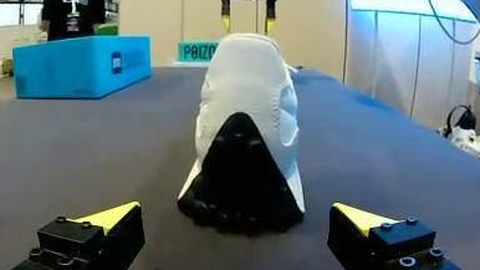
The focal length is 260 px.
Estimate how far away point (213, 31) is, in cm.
246.7
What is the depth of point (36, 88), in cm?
52.5
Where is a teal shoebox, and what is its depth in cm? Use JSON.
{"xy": [97, 65], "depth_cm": 51.8}
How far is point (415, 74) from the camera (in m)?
2.097
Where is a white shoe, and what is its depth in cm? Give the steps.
Location: (244, 188)
Edges: (195, 133), (297, 133)
Apparent size = 297 - 195 = 102 px
Actual size ~ 6.9 cm
Depth = focal length * actual size / apparent size = 260 * 6.9 / 102 = 17.6 cm
